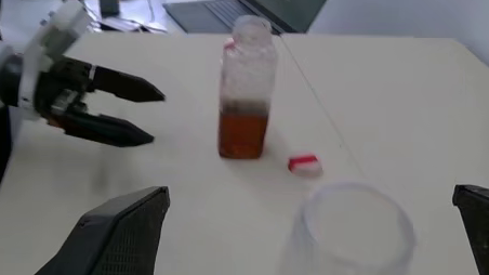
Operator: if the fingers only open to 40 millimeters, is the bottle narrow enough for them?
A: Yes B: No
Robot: B: No
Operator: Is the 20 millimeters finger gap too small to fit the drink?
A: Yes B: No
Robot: A: Yes
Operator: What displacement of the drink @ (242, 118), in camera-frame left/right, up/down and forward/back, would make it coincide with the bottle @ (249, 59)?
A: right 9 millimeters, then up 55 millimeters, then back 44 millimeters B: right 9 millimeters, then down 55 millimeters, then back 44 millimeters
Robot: A: right 9 millimeters, then up 55 millimeters, then back 44 millimeters
